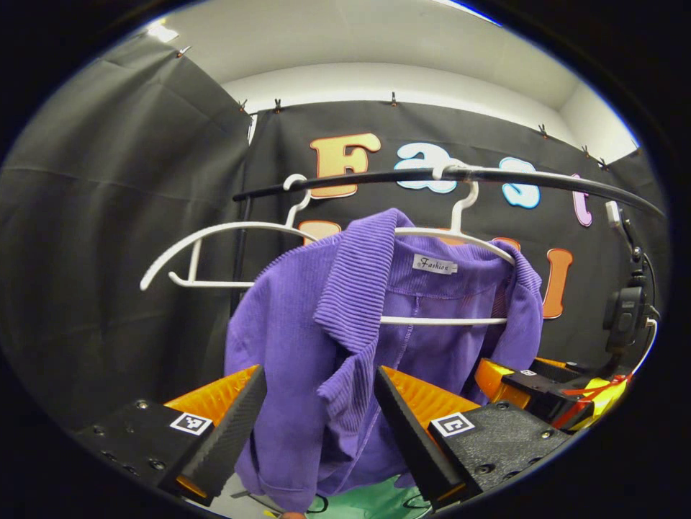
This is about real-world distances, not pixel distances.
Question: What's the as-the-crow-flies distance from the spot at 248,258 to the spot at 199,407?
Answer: I'd say 909 millimeters.

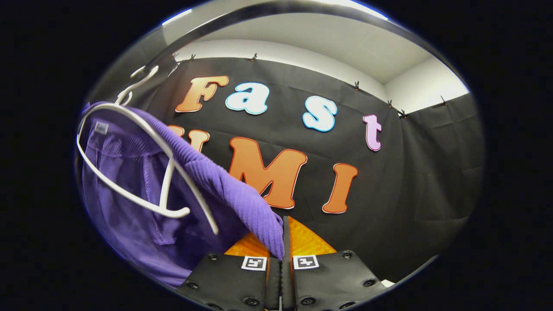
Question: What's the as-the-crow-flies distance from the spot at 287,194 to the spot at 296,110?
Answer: I'd say 478 millimeters.

